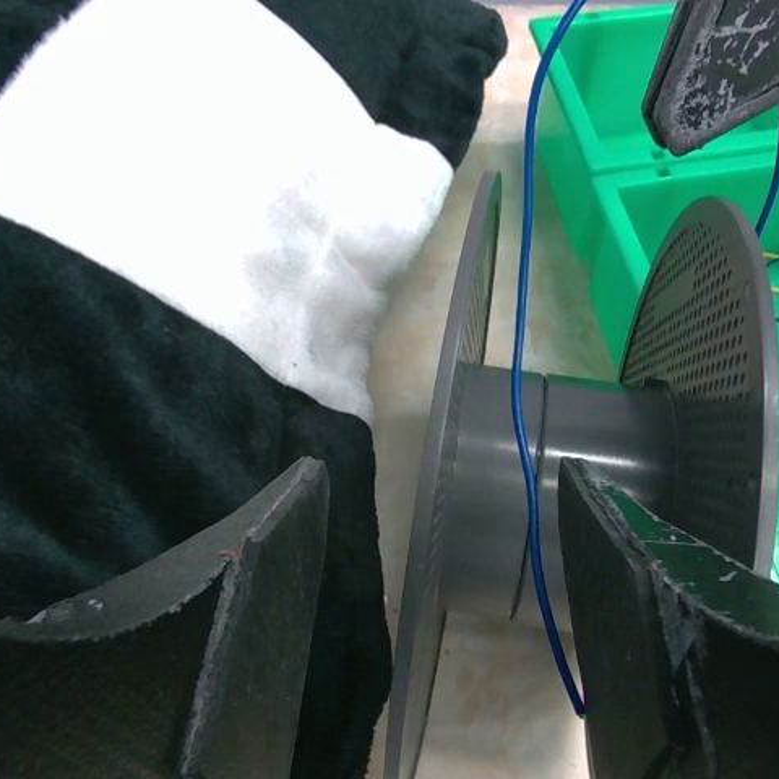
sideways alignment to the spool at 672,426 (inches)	2.7 right
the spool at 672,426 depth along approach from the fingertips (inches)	1.7
